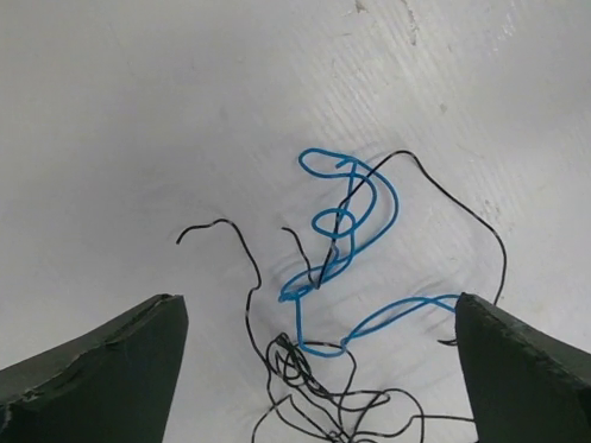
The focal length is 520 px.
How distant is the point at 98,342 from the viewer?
4.03 inches

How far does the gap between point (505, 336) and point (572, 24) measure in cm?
19.6

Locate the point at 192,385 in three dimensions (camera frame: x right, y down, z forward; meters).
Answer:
(-0.053, 0.085, 0.268)

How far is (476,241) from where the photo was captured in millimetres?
257

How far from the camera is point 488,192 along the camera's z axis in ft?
0.828

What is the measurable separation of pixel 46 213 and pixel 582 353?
0.230 m

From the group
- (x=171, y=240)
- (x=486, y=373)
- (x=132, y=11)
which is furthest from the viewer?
(x=171, y=240)

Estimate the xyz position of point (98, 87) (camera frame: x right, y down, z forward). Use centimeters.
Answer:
(-8.7, -5.9, 23.6)

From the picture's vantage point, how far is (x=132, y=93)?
0.777ft

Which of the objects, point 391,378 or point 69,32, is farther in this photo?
point 391,378

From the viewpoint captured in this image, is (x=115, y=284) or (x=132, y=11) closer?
(x=132, y=11)

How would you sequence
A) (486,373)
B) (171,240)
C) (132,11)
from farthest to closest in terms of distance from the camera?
(171,240), (132,11), (486,373)

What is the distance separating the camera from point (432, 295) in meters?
0.263

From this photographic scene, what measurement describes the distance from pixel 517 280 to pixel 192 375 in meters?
0.177

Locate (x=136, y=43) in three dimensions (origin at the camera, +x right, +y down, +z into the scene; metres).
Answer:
(-0.069, -0.078, 0.233)

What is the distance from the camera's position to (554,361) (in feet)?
0.290

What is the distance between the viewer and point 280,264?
256 mm

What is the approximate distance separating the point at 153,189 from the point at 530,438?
0.649ft

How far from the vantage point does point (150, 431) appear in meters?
0.120

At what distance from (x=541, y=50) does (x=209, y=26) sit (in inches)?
6.04

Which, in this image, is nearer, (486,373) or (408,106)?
(486,373)

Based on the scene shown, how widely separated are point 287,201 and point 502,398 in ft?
0.522

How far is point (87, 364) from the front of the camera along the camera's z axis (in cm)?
9.2
